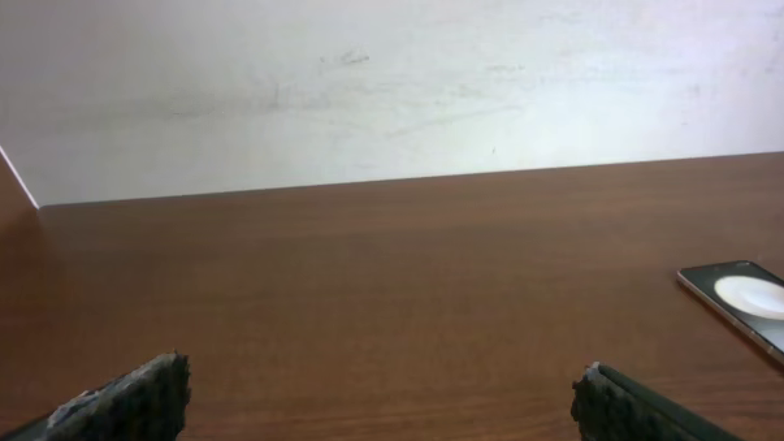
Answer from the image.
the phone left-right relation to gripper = right
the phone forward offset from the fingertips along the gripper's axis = 20.7 cm
